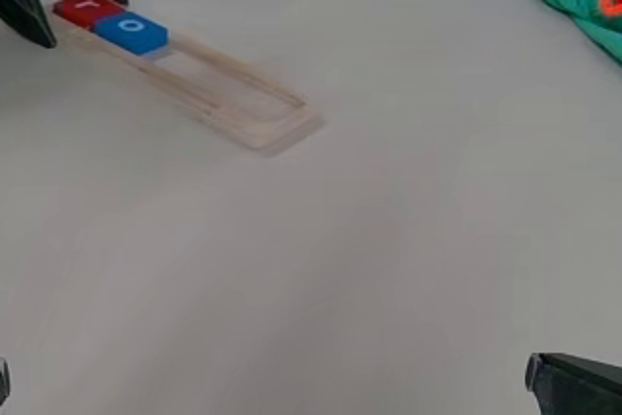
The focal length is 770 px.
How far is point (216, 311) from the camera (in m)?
0.298
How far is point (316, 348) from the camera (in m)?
0.290
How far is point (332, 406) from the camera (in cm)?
26.8
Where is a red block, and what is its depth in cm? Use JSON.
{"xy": [84, 10], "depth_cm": 45.4}
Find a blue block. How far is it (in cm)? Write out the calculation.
Position in the image: (126, 30)
Opposite edges: (103, 17), (162, 47)
Span in pixels = √((162 - 103)² + (47 - 17)²) = 66 px
Actual span ≈ 4.1 cm
Distance = focal length × actual span / span in pixels = 770 × 4.1 / 66 = 47.8 cm
